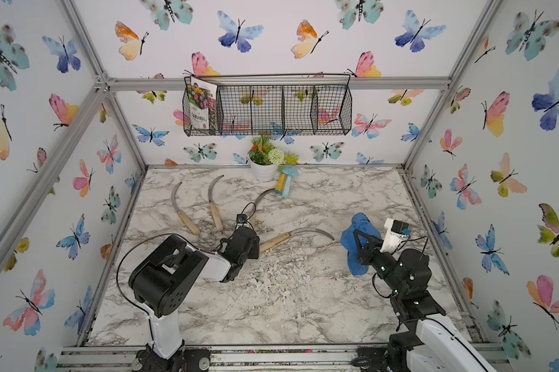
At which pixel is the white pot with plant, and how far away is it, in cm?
(266, 159), 107.1 cm
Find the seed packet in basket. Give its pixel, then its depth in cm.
(201, 94), 89.5 cm
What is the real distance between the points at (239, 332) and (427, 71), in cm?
103.4
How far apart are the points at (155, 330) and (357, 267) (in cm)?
54.2
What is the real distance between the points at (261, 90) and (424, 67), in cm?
54.8
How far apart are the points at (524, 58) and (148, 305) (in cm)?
105.4
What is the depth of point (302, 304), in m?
0.861
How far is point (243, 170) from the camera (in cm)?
122.3
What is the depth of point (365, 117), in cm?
109.6
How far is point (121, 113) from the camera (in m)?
1.042
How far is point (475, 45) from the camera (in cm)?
84.1
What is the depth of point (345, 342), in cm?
79.4
